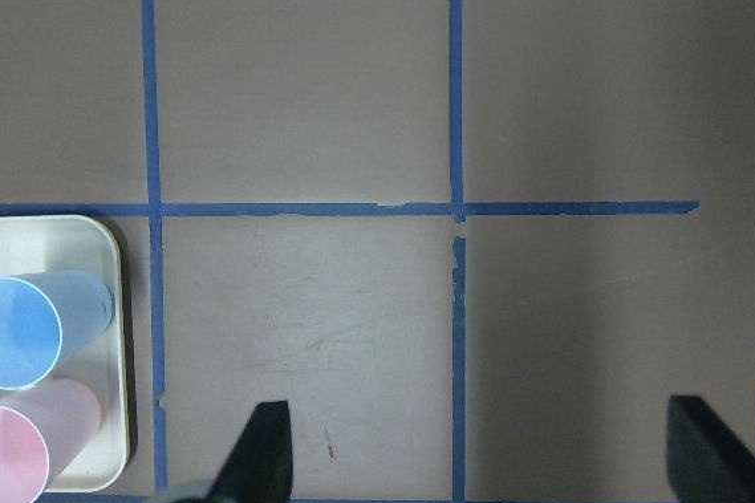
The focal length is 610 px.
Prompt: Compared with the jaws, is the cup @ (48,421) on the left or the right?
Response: Left

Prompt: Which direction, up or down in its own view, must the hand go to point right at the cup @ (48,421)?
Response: Down

